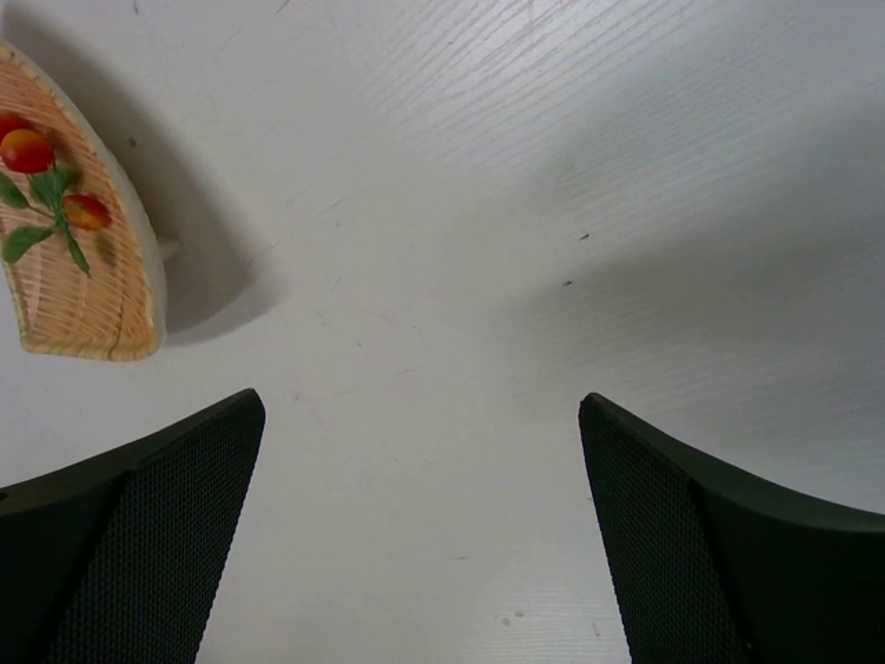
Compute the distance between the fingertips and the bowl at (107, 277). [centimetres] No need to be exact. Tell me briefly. About 32 cm straight-line.
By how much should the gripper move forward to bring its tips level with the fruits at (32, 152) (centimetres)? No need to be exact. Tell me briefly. Around 20 cm forward.
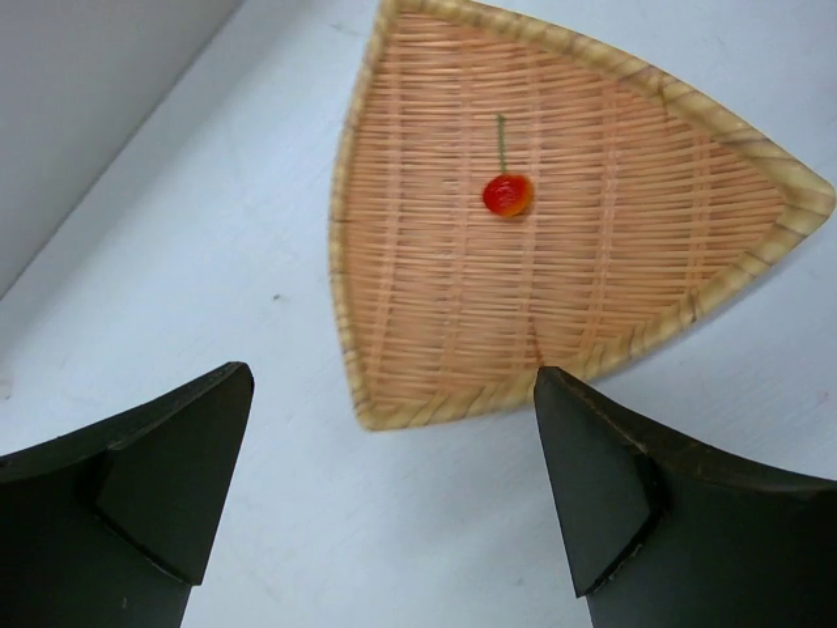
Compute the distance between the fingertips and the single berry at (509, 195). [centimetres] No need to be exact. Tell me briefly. About 16 cm straight-line.
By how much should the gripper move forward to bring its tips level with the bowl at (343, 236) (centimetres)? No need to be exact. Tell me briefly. Around 14 cm forward.
